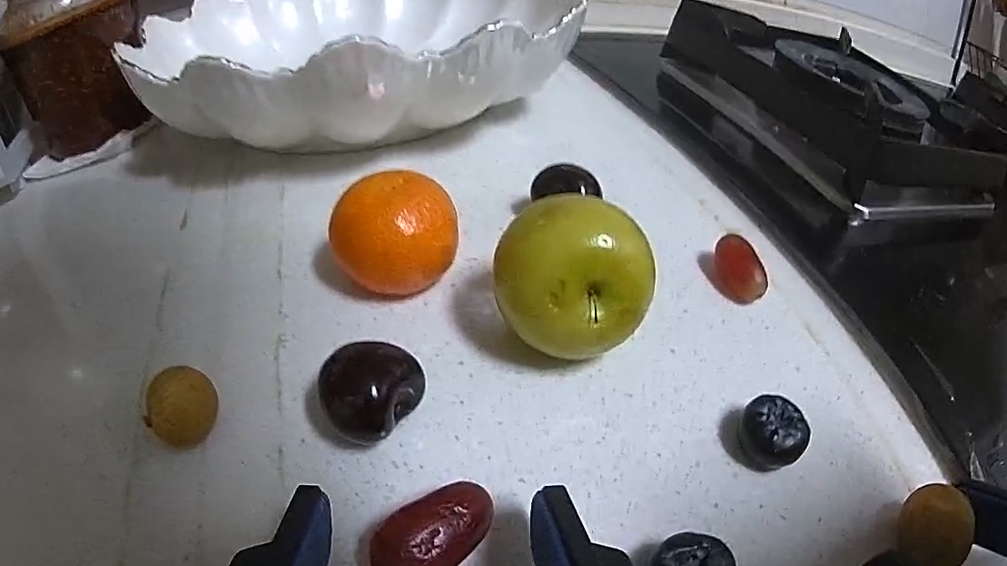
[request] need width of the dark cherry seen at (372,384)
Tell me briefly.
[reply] About 2.7cm, judging by the image.
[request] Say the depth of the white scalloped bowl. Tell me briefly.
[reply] I'd estimate 19.3cm.
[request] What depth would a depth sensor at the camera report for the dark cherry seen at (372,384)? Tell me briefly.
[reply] Estimated at 14.4cm.
